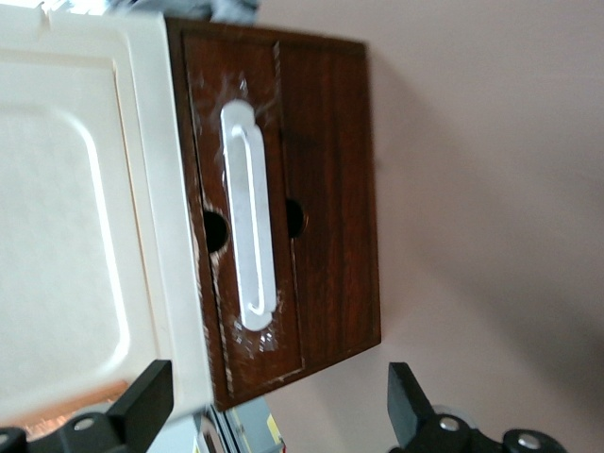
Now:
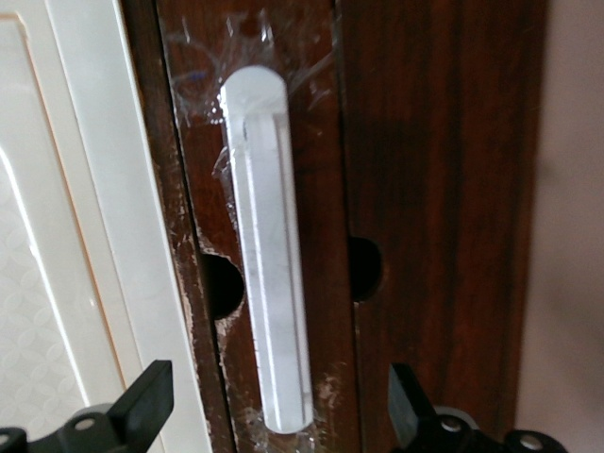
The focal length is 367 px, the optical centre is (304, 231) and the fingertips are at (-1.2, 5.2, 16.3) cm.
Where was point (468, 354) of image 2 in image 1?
[352, 270]
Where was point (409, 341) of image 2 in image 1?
[321, 263]
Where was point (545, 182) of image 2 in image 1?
[378, 170]
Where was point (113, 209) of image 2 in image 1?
[155, 178]
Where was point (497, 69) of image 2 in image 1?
[352, 112]
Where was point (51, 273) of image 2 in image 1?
[110, 222]
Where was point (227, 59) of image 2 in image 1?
[223, 97]
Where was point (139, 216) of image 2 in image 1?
[170, 184]
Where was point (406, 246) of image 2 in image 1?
[316, 205]
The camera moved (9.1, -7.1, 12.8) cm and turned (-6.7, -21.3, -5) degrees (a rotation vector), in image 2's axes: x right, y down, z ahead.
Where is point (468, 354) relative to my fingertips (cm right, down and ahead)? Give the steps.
Same point in image 1: (352, 270)
Lens distortion: small
Without the rotation = (352, 270) rotated by (6.7, 21.3, 5) degrees = (502, 240)
Disparity in y = 240 - 354 = -114 px
Pixels from centre = 240 - 231 = 9 px
Depth = (focal length × move down - pixels from centre × move ahead) / disparity = (367 × (-7.1) - 9 × 12.8) / (-114) = (-2605.7 - 115.2) / (-114) = -2720.9 / (-114) = 23.9 cm
Right of the camera = (x - centre x) × depth / focal length = (468 - 304) × 23.9 / 367 = 10.7 cm
Down from the camera = (y - centre y) × depth / focal length = (354 - 231) × 23.9 / 367 = 8.0 cm
From the fingertips = (right, down, depth) - fingertips = (10.7, 8.0, 23.9) - (-1.2, 5.2, 16.3) = (11.9, 2.8, 7.6) cm
Is that point where the fingertips would close? no
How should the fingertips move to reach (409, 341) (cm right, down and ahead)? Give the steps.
Same point in image 1: (321, 263)
Lens distortion: small
Without the rotation = (321, 263) rotated by (6.7, 21.3, 5) degrees = (465, 228)
Disparity in y = 228 - 341 = -113 px
Pixels from centre = 228 - 231 = -3 px
Depth = (focal length × move down - pixels from centre × move ahead) / disparity = (367 × (-7.1) - (-3) × 12.8) / (-113) = (-2605.7 - (-38.4)) / (-113) = -2567.3 / (-113) = 22.7 cm
Right of the camera = (x - centre x) × depth / focal length = (409 - 304) × 22.7 / 367 = 6.5 cm
Down from the camera = (y - centre y) × depth / focal length = (341 - 231) × 22.7 / 367 = 6.8 cm
From the fingertips = (right, down, depth) - fingertips = (6.5, 6.8, 22.7) - (-1.2, 5.2, 16.3) = (7.7, 1.6, 6.4) cm
Is that point where the fingertips would close? no
